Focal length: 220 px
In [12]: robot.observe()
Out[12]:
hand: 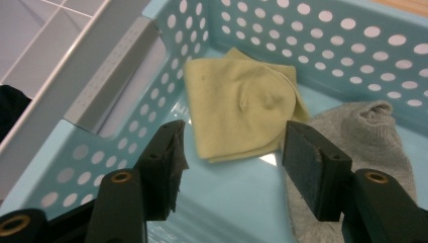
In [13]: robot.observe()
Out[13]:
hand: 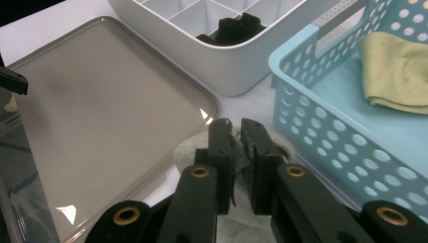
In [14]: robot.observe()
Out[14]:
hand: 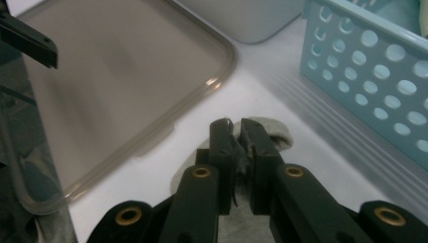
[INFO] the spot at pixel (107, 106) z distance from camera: 221 millimetres
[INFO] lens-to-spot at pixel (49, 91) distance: 244 millimetres
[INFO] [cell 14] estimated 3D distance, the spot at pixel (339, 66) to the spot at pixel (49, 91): 287 millimetres
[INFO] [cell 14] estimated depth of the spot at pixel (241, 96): 199 millimetres
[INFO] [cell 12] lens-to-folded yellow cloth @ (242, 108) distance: 184 millimetres
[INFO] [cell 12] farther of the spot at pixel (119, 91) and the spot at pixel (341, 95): the spot at pixel (341, 95)
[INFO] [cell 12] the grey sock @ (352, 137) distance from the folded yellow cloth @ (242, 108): 82 millimetres
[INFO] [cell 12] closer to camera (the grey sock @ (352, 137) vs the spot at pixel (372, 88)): the grey sock @ (352, 137)
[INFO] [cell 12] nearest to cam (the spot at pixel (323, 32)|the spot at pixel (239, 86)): the spot at pixel (323, 32)
